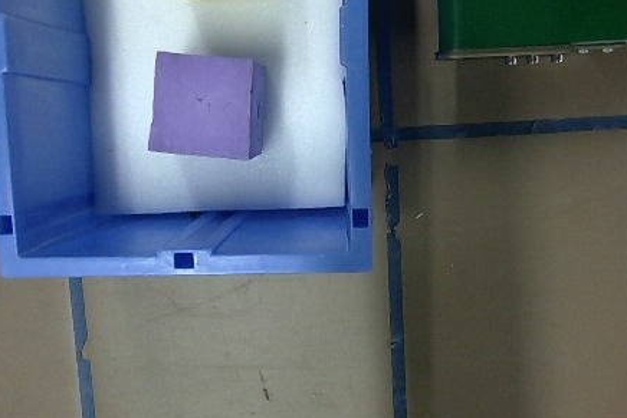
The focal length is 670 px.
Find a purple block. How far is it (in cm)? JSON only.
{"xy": [206, 104], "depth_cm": 39.8}
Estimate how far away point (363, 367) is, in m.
0.506
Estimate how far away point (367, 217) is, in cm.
35.2
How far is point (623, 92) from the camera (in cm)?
47.3
